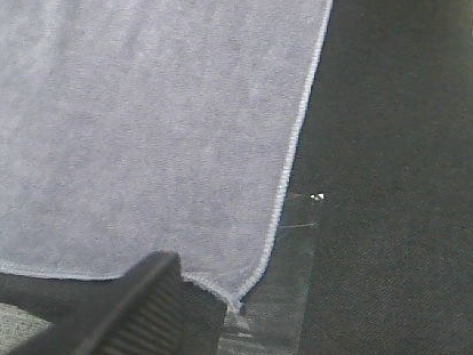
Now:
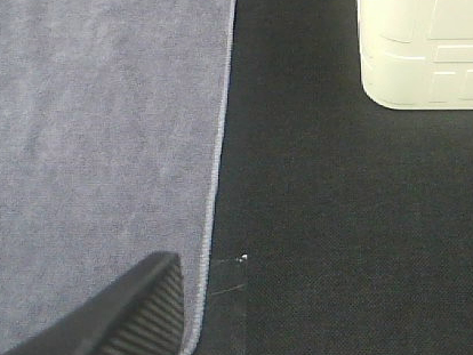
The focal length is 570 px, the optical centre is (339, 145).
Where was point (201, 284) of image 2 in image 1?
[275, 215]
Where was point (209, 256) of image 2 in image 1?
[286, 188]
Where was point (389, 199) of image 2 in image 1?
out of view
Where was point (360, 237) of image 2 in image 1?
[442, 199]
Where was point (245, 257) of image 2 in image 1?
[321, 196]
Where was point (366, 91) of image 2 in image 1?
out of view
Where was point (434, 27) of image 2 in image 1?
out of view
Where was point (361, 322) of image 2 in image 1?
[429, 287]
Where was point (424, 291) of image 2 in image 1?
out of view
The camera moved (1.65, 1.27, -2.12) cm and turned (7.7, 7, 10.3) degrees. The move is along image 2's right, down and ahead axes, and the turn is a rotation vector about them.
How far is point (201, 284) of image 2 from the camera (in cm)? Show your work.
Same point in image 1: (275, 215)
Lens distortion: small
Corrected for the turn = (275, 215) rotated by (-7.7, -7, -10.3) degrees = (222, 314)
Parallax in y = 314 - 284 = 30 px
Pixels from centre = 314 - 145 = 169 px
Depth = (focal length · move down - pixels from centre · move ahead) / parallax = (570 · 1.27 - 169 · (-2.12)) / 30 = (723.9 - (-358.28)) / 30 = 1082.18 / 30 = 36.1 cm
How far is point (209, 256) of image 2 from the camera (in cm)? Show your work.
Same point in image 1: (286, 188)
Lens distortion: small
Corrected for the turn = (286, 188) rotated by (-7.7, -7, -10.3) degrees = (229, 283)
Parallax in y = 283 - 256 = 27 px
Pixels from centre = 283 - 145 = 138 px
Depth = (focal length · move down - pixels from centre · move ahead) / parallax = (570 · 1.27 - 138 · (-2.12)) / 27 = (723.9 - (-292.56)) / 27 = 1016.46 / 27 = 37.6 cm
